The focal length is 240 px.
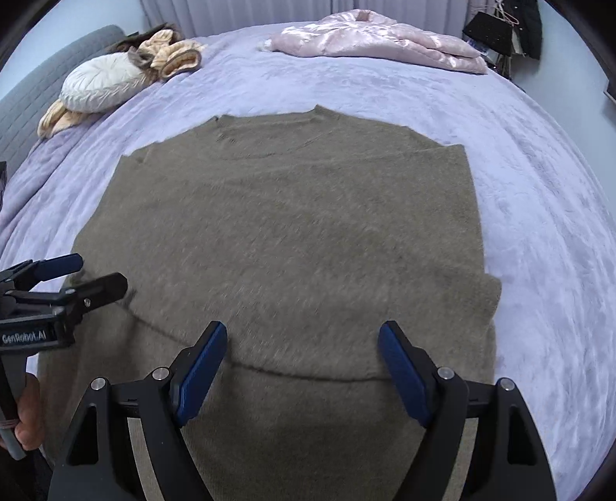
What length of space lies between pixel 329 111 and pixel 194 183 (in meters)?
0.166

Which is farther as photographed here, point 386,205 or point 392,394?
point 386,205

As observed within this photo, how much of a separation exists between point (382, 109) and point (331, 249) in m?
0.221

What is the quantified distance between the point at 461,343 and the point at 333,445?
0.309 feet

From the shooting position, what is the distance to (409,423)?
10.0 centimetres

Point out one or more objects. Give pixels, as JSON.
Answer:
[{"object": "pink satin jacket", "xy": [377, 43]}, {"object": "tan garment", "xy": [171, 51]}, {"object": "white round cushion", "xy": [101, 82]}, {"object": "grey headboard", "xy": [32, 74]}]

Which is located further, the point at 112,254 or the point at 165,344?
the point at 112,254

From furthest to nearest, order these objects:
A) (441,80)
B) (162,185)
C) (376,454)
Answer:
(441,80) → (162,185) → (376,454)

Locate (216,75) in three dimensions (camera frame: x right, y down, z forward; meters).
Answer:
(-0.197, -0.390, 0.395)

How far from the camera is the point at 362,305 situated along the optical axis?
0.420 feet

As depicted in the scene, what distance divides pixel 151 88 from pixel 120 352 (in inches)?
29.40

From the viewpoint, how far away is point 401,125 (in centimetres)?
22.2

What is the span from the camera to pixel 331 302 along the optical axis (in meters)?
0.130

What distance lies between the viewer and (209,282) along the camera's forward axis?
0.464 ft

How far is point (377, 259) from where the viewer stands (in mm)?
146

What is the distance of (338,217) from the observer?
17.2 cm

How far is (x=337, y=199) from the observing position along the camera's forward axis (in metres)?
0.181

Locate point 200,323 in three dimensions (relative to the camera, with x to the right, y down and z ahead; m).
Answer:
(-0.064, 0.043, 0.128)
